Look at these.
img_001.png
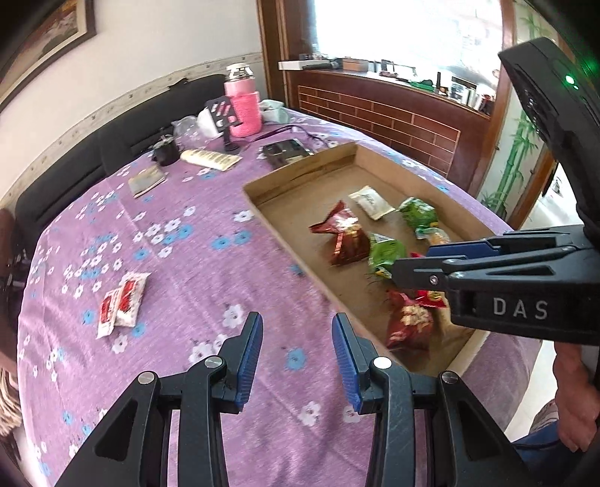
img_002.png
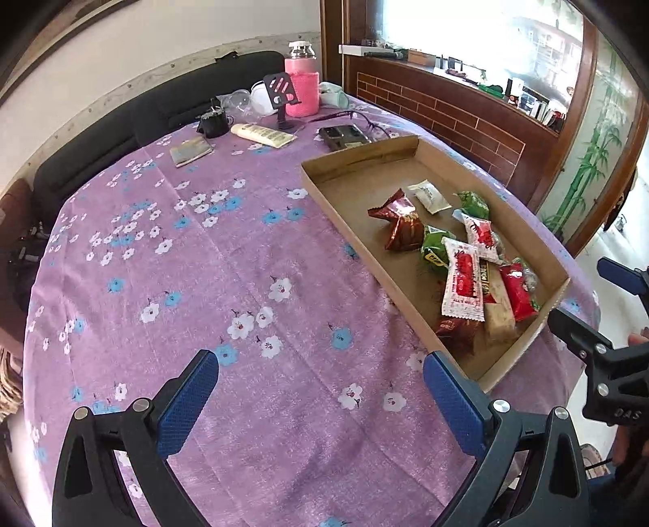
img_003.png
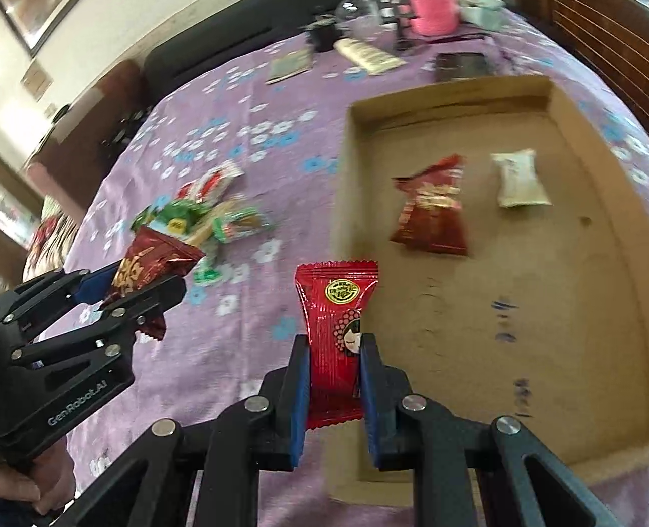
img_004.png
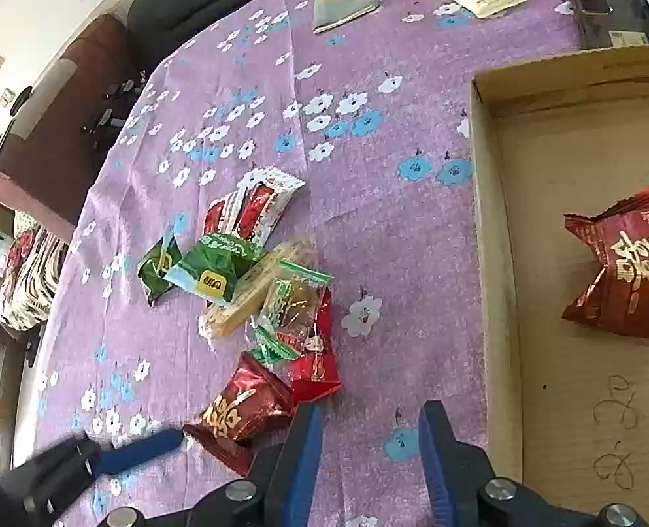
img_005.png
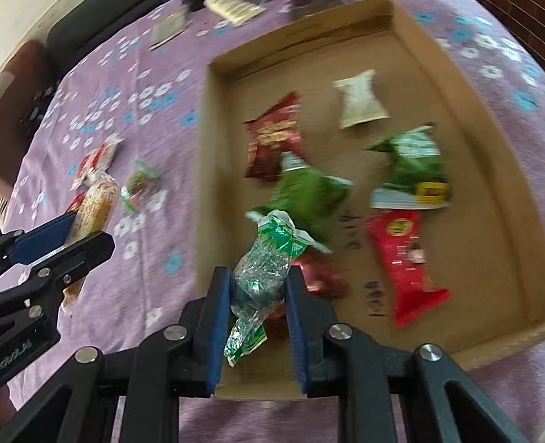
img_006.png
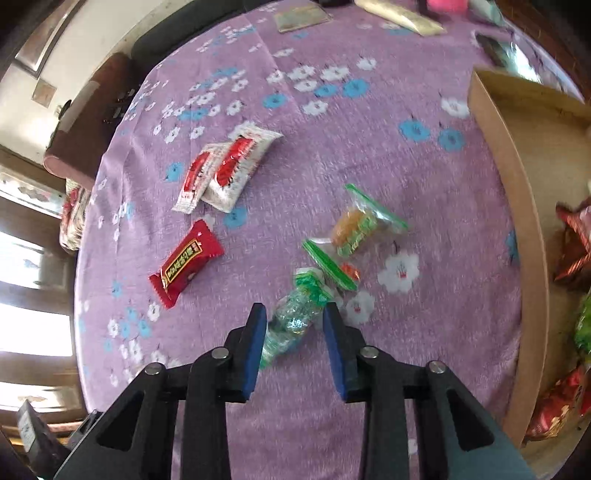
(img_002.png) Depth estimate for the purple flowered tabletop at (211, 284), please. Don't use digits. Twenty-four centimetres
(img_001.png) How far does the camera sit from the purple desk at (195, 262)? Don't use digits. Twenty-six centimetres
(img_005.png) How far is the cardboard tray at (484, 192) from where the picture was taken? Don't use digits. Sixteen centimetres
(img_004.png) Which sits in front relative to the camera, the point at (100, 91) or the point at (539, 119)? The point at (539, 119)
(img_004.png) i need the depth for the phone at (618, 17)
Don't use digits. Twenty-one centimetres
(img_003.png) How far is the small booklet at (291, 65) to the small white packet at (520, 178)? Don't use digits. Forty-five centimetres
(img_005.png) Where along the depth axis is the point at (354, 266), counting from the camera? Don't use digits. Eighteen centimetres
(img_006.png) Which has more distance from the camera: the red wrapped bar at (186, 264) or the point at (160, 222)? The point at (160, 222)
